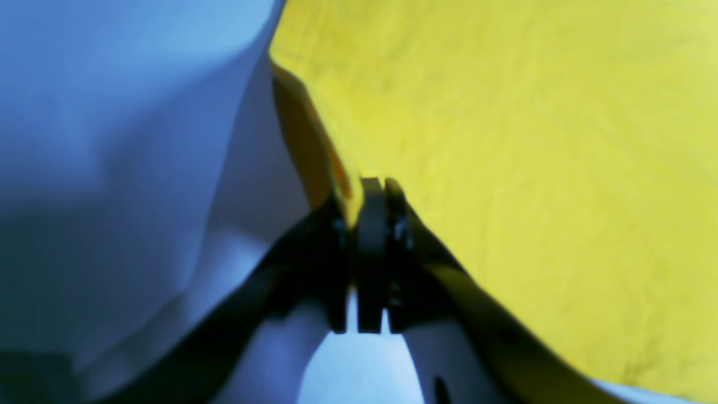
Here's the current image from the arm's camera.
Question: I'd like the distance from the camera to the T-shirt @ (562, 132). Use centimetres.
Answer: Approximately 20.8cm.

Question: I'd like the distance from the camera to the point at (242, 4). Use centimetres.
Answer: Approximately 17.8cm.

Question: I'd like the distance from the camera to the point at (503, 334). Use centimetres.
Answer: Approximately 6.1cm.

